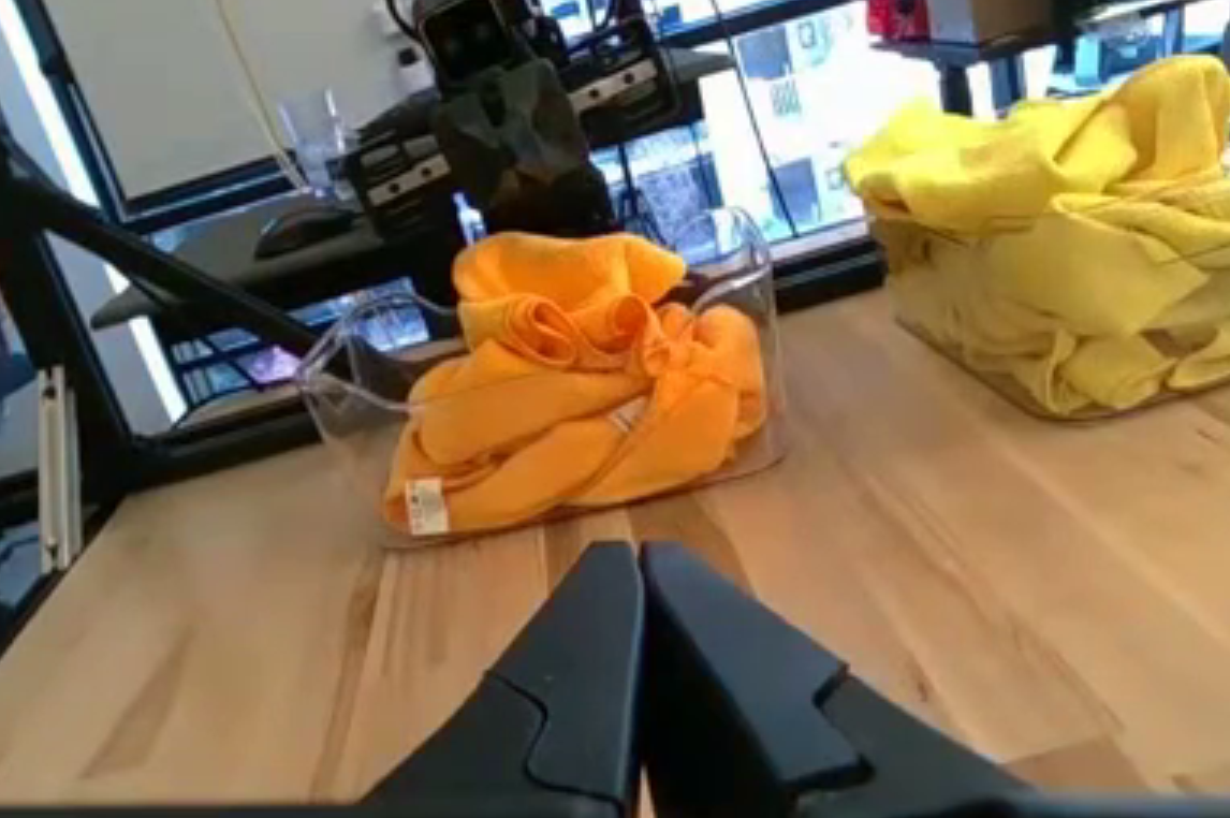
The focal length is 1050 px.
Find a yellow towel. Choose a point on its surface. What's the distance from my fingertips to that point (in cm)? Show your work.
Where the fingertips would meet: at (652, 587), depth ≈ 10.9 cm
Yellow towel: at (1089, 262), depth ≈ 47.0 cm
Ahead = object depth - fingertip depth = 47.0 - 10.9 = 36.1 cm
Right of the fingertips ≈ 23.2 cm
Down from the fingertips ≈ -8.5 cm
Distance = √(ahead² + right² + down²) = √(36.1² + 23.2² + (-8.5)²) = 43.7 cm
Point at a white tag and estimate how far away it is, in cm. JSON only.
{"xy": [423, 491], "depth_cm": 55.9}
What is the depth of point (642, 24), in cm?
57.2
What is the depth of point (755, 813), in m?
0.066
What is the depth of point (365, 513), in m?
0.632
